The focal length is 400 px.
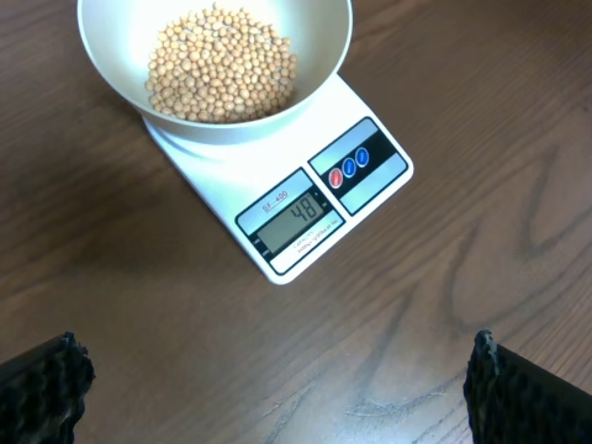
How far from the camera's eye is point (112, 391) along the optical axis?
0.265m

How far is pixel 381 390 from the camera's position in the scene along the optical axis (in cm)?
29.2

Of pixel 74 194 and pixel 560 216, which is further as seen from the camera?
pixel 560 216

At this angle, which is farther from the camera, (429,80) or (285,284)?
(429,80)

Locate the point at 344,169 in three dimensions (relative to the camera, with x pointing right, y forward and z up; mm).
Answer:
(38, 317, 41)

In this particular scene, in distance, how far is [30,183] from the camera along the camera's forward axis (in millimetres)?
294

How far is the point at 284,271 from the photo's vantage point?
291 mm

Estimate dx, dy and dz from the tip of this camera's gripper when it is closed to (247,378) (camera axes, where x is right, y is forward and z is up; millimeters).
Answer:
(-30, 185, -76)

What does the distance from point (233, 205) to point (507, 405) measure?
0.233 m

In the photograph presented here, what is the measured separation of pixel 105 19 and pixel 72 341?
229mm

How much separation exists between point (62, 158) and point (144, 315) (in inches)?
5.47

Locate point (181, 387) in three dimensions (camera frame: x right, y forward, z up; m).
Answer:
(-0.079, 0.272, -0.115)

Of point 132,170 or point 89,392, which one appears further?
point 132,170

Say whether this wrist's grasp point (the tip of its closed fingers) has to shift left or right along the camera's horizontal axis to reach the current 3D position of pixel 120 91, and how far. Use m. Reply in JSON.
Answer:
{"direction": "left", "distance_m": 0.091}

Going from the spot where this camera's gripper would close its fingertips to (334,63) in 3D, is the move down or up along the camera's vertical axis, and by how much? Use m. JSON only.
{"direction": "up", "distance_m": 0.131}

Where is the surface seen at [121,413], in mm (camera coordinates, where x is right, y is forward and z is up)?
(-117, 263, -129)

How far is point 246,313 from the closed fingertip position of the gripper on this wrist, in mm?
202

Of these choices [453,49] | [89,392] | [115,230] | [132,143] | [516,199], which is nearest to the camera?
[89,392]

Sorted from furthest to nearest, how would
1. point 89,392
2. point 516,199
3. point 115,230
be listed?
1. point 516,199
2. point 115,230
3. point 89,392

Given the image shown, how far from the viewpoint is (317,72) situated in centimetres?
27.1

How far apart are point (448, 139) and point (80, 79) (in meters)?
0.317

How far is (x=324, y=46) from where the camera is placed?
0.275 m

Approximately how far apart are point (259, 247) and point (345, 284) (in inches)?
2.88

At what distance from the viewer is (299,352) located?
29.0cm

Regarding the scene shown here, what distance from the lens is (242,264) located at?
0.301 m

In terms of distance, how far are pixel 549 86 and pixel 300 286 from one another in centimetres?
30.9

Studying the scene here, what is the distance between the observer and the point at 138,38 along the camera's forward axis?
0.283 m
